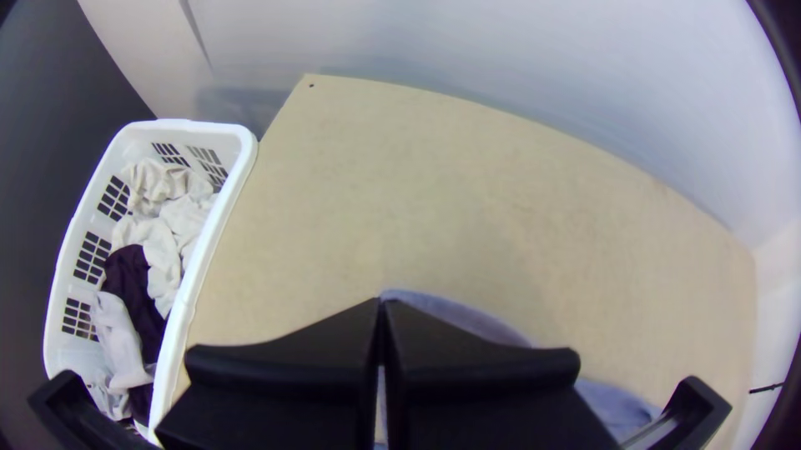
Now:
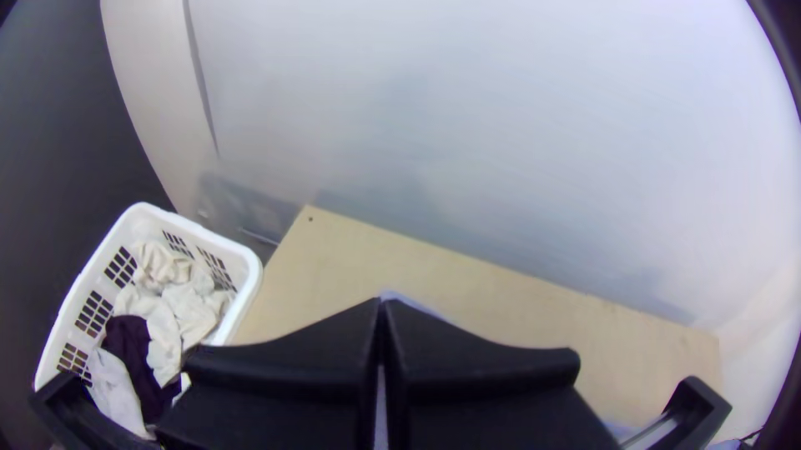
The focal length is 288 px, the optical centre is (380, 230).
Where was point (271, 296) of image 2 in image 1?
[268, 169]
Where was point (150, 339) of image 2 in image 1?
[149, 266]
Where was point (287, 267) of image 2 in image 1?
[286, 135]
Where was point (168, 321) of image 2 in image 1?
[165, 240]
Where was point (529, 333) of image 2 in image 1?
[583, 200]
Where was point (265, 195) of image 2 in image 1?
[265, 93]
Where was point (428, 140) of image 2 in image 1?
out of view
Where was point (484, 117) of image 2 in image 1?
out of view
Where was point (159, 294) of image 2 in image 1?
[156, 215]
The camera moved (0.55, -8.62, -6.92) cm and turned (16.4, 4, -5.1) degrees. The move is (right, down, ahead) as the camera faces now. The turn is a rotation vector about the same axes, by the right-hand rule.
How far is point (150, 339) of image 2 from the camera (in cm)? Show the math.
Same point in image 1: (149, 266)
Lens distortion: too large to triangulate
Depth by eye ≈ 39.6 cm
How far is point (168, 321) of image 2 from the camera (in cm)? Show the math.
Same point in image 1: (165, 240)
Lens distortion: too large to triangulate
Depth by eye ≈ 43.0 cm
